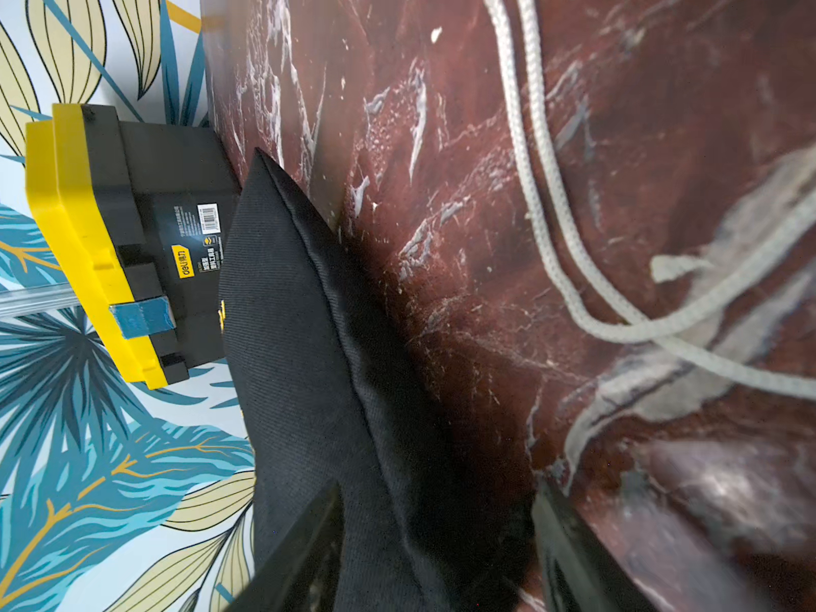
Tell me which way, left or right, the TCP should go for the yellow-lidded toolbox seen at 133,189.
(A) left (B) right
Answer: (A) left
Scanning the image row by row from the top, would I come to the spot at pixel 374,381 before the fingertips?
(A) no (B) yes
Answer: (B) yes
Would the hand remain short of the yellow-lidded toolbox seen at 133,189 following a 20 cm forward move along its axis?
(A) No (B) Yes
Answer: (B) Yes
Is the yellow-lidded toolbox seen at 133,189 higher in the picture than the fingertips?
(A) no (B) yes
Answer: (B) yes
